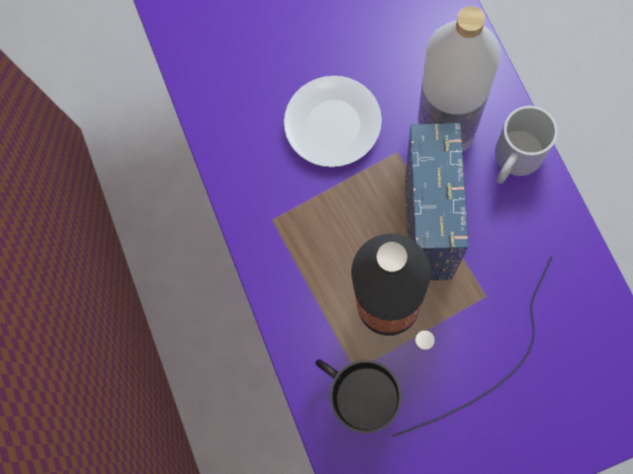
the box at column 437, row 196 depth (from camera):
861 mm
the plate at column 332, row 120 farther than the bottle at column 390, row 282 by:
343 mm
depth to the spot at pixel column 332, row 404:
899 mm
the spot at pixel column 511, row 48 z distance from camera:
1815 mm
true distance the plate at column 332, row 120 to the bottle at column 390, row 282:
412 mm
